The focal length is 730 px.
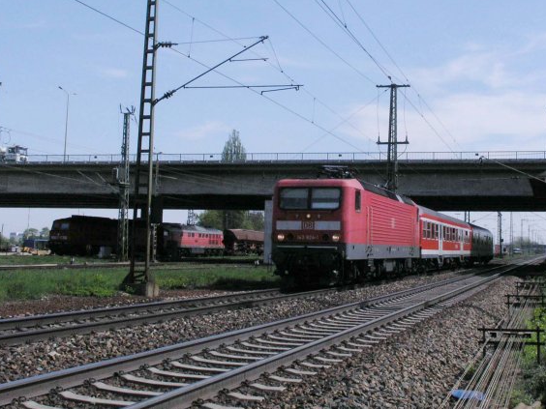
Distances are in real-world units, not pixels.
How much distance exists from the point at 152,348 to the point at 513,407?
492 centimetres

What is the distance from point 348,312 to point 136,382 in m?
8.06

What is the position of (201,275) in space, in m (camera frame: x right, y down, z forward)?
(-2.56, 2.56, 27.58)

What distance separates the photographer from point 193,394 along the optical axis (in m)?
7.04

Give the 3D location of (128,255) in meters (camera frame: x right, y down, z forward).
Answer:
(-10.59, 3.73, 56.17)

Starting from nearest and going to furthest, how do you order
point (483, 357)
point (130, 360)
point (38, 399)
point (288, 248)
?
point (38, 399), point (130, 360), point (483, 357), point (288, 248)

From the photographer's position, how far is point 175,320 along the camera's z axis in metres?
13.4

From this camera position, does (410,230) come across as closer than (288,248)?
No

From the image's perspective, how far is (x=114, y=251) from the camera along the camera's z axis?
60784mm

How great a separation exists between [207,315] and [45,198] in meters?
48.6

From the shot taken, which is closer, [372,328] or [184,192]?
[372,328]

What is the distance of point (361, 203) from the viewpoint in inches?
865

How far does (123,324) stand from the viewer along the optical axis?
1235 cm

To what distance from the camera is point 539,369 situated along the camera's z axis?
9130 millimetres

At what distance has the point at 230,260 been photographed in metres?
52.7

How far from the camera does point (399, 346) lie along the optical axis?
1072 cm

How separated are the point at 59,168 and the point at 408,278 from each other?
3189 centimetres

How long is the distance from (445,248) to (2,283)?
24.8m

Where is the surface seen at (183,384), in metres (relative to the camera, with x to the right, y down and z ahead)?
(-0.90, 1.83, 7.80)

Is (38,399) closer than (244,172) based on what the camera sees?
Yes

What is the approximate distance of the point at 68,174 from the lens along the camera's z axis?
54.4 metres

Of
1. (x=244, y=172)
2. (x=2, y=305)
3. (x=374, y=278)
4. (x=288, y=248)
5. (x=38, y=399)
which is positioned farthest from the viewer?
(x=244, y=172)

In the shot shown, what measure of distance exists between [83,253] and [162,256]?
638cm
